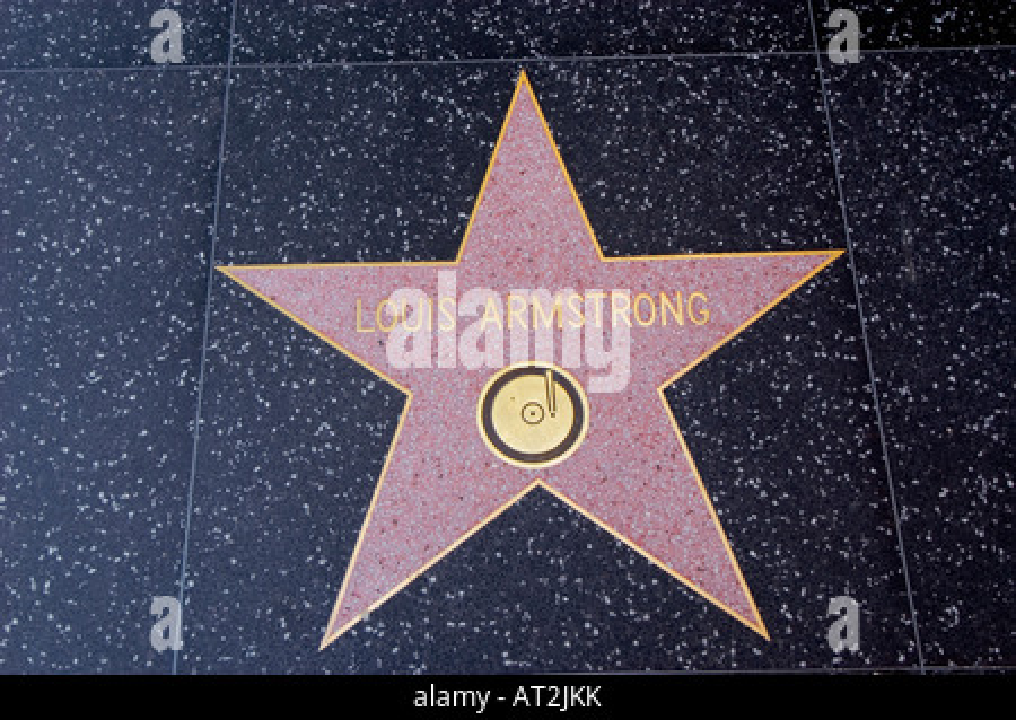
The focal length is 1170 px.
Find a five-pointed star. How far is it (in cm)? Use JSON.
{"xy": [619, 427], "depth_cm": 161.9}
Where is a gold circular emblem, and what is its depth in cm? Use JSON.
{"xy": [533, 414], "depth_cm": 162.6}
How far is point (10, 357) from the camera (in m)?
1.672
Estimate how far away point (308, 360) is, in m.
1.656
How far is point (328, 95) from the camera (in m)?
1.742
